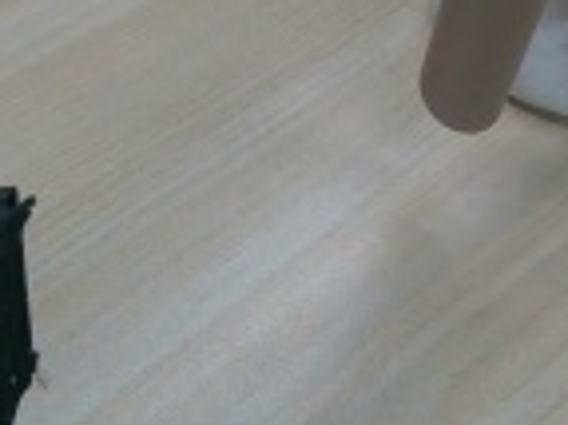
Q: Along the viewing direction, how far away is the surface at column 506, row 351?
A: 16.5 cm.
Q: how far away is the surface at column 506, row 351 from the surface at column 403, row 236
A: Approximately 3.1 cm.
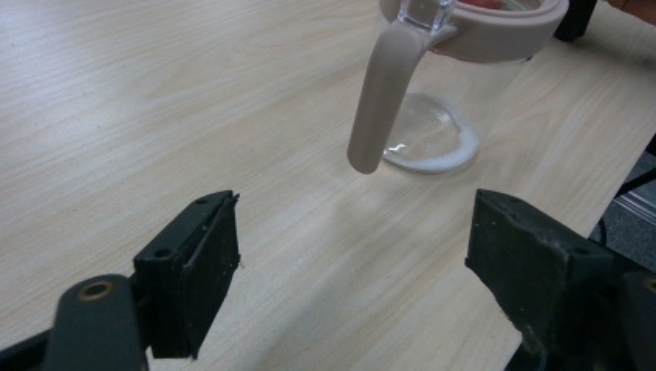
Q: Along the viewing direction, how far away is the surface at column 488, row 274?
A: 9.1 cm.
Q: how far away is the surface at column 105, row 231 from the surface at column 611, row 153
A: Approximately 30.7 cm.
